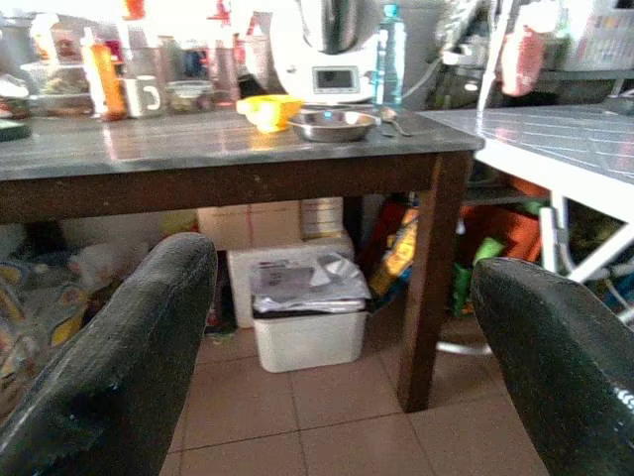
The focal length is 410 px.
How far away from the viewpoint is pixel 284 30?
3.403 feet

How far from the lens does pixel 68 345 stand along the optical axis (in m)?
0.06

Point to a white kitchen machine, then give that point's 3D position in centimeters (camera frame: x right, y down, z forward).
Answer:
(332, 55), at (3.2, -45.9, 102.3)

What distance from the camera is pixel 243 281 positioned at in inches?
47.96

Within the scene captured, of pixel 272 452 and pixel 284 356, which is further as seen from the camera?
pixel 284 356

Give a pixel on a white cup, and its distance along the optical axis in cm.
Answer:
(142, 96), 87.8 cm

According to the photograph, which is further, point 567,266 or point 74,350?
point 567,266

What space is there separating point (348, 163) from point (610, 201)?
0.37 metres

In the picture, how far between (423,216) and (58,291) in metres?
0.99

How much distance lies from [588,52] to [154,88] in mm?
1070

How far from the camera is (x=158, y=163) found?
0.60 meters

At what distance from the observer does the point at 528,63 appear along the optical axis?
94.0 centimetres

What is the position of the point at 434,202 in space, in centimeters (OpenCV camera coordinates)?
(21.5, -6.0, 75.1)

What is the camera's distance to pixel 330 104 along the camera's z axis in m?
1.00

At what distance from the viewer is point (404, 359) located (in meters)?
0.97

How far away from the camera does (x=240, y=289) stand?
1.23 meters

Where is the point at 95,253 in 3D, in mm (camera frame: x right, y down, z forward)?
(-661, 55, 1175)

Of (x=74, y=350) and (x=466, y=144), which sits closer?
(x=74, y=350)

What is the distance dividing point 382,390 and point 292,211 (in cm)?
56.5

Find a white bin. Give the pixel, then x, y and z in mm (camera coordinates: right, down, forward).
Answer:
(308,317), at (-30, 217, 1049)
